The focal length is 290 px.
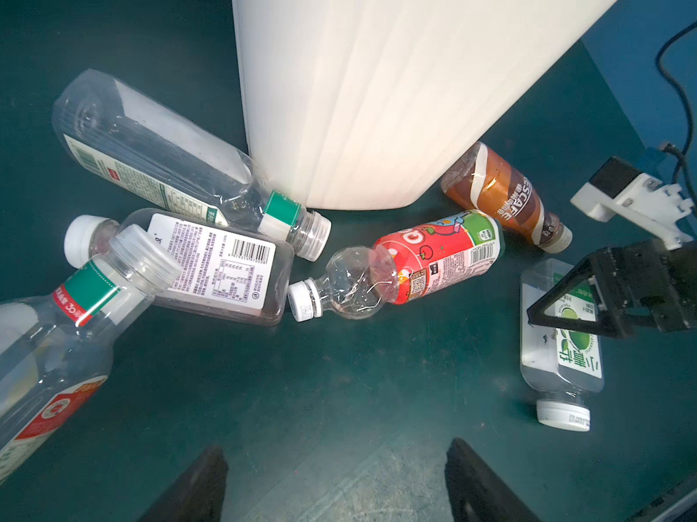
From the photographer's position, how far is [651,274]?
0.746 ft

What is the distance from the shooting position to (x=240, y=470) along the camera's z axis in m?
0.205

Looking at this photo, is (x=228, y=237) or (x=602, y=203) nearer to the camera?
(x=228, y=237)

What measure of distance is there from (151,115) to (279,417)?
243mm

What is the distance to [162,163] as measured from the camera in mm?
213

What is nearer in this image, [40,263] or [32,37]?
[40,263]

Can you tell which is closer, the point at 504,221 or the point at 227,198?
the point at 227,198

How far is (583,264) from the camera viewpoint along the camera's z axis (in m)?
0.263

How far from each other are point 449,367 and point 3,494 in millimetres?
350

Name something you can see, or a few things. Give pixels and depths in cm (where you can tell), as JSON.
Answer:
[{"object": "green-band bottle", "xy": [156, 167]}, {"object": "barcode-label bottle", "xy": [215, 267], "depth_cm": 21.4}]

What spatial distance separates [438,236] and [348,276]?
8.7 cm

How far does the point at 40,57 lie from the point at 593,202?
0.529 metres

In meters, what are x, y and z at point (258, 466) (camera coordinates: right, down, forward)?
(-0.070, 0.149, 0.210)

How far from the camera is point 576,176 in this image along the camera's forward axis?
0.466m

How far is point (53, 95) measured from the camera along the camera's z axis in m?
0.266

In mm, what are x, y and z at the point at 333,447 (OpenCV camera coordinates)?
(-13, 146, 231)

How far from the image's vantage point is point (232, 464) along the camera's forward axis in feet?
0.674

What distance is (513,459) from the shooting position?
0.275 m
